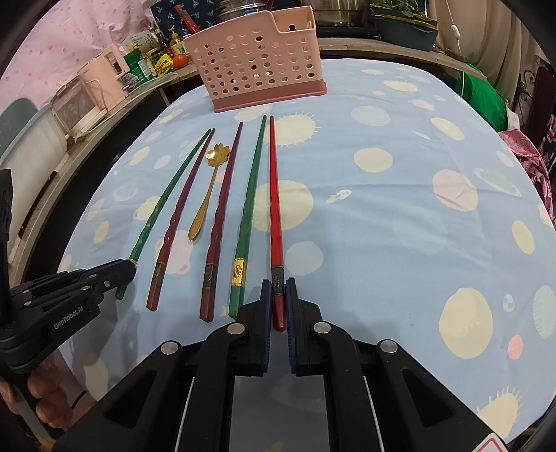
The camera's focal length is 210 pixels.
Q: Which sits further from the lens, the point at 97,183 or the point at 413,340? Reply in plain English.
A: It's the point at 97,183.
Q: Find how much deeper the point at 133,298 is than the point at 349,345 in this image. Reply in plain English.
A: By about 0.081 metres.
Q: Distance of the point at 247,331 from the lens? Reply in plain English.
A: About 0.073 metres from the camera.
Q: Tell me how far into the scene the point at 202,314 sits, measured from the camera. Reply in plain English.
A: Estimated at 0.124 metres.
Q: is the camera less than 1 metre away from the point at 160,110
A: Yes.
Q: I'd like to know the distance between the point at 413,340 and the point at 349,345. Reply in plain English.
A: 0.061 metres
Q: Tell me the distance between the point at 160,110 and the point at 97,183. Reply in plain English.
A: Looks like 0.333 metres.
